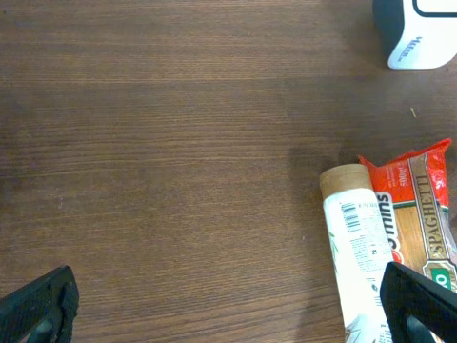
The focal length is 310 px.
Along the tool axis, the red-orange pack located at 408,180 sits beyond the tool tip by 0.190 m.
The off-center distance of the red-orange pack located at 408,180 from the gripper centerline is 0.169 m to the right.
